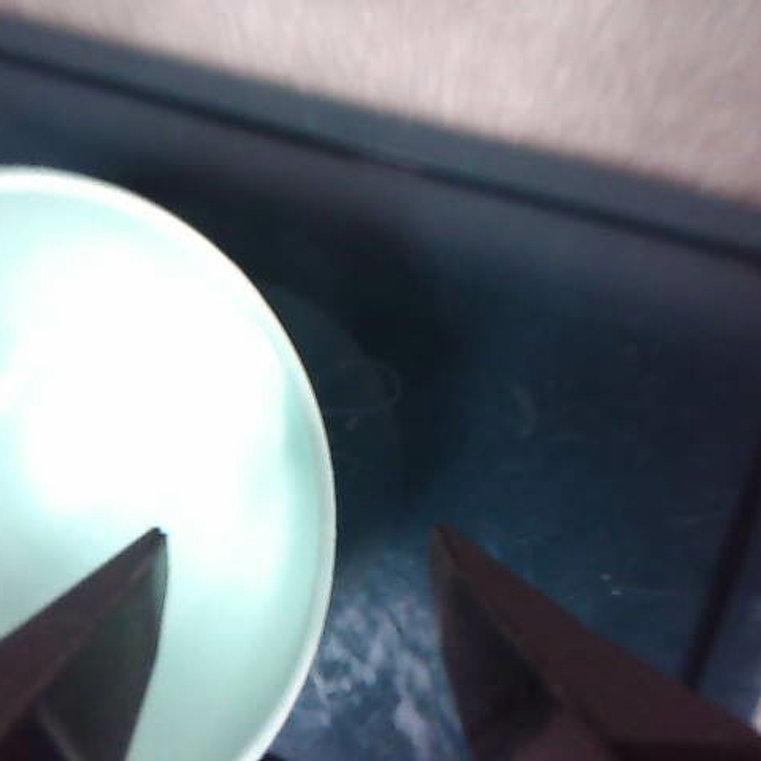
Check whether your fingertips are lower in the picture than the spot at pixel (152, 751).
No.
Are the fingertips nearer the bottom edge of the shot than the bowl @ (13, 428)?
Yes.
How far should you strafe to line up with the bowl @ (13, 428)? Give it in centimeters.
Maybe 7.0 cm to the left.
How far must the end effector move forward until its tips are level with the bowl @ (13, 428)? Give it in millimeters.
56 mm ahead.
